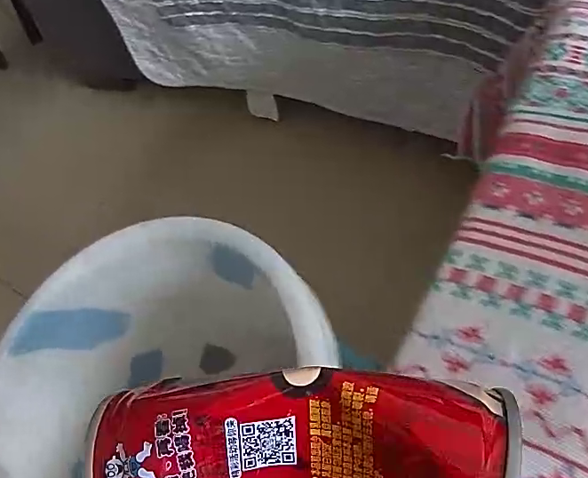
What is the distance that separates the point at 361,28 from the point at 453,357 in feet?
1.308

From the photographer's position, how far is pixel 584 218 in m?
0.177

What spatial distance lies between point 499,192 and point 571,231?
33mm

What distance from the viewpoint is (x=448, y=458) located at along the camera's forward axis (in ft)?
0.264

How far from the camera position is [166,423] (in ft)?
0.294

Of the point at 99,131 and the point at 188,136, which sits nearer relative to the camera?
the point at 188,136

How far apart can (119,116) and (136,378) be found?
0.657 m

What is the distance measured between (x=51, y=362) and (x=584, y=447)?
0.822 ft

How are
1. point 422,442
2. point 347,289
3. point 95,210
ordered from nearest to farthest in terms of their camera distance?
point 422,442
point 347,289
point 95,210

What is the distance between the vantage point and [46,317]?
25.8cm

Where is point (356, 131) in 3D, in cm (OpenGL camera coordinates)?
(7.7, 13.5, -67.5)

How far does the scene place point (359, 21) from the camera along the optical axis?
0.482 metres

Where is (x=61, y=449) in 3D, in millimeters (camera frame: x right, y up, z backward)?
(-130, -111, -268)

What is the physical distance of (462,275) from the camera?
0.602ft

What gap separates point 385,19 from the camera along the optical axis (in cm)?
46.3

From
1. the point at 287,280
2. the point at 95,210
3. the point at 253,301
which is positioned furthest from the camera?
the point at 95,210

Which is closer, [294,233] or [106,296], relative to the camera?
[106,296]

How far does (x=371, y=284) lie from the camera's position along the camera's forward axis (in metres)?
0.546

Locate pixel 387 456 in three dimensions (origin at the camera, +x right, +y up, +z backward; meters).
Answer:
(0.015, -0.035, -0.083)

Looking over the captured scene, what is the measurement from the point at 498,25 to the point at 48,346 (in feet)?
1.281

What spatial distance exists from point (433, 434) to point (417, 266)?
1.540 ft

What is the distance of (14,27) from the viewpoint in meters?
1.378

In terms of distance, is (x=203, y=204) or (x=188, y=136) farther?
(x=188, y=136)
